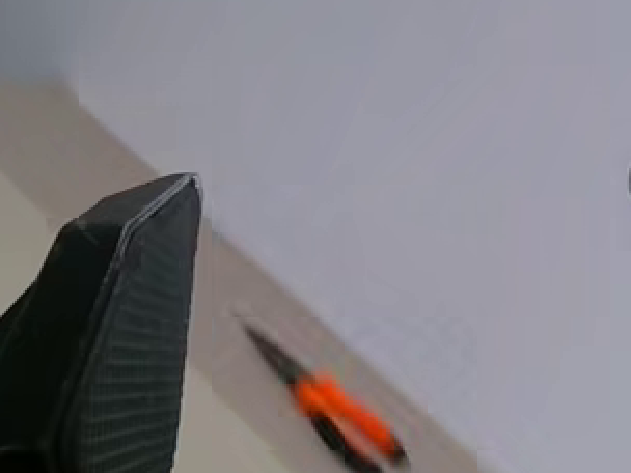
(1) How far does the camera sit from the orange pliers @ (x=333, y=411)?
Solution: ~23.7 in
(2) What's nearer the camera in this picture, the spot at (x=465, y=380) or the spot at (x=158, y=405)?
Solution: the spot at (x=158, y=405)
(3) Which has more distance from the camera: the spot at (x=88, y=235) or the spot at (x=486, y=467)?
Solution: the spot at (x=486, y=467)
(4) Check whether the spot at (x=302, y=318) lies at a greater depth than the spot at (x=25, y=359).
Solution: yes
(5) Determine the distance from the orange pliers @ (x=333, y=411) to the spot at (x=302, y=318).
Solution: ~6.4 in
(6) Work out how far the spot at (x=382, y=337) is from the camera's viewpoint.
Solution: ~28.7 in
